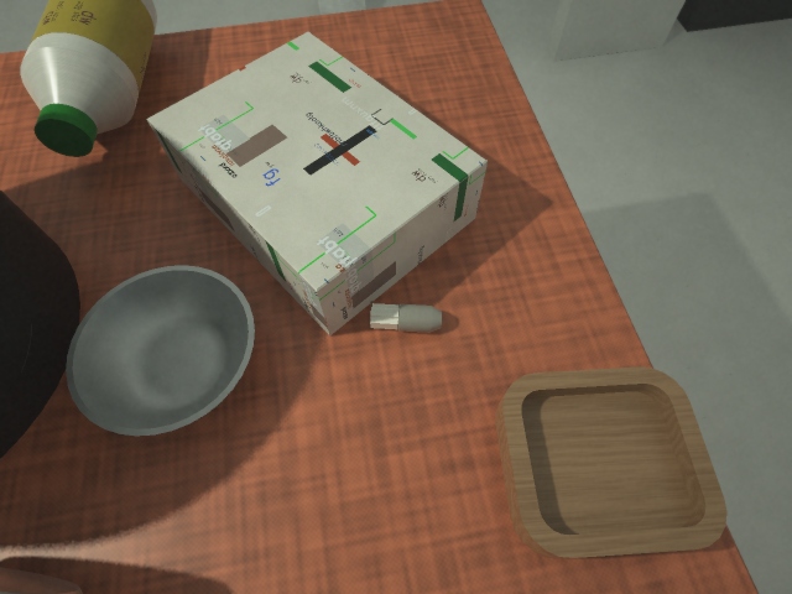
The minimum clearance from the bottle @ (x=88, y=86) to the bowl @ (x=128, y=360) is 4 inches.
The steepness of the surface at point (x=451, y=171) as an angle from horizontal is 0°.
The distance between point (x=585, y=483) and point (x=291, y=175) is 8 inches.
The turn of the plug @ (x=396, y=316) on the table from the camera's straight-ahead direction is 86°.
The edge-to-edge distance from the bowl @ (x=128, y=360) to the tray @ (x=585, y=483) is 5 inches.
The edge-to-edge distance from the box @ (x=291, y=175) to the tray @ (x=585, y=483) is 3 inches.
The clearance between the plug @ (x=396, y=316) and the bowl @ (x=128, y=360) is 2 inches.
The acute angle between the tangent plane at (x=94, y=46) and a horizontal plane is 40°.
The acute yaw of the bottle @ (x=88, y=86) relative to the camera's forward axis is 4°.
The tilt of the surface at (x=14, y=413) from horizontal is 90°.
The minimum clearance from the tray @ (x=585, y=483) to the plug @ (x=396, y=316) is 2 inches.
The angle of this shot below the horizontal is 61°.
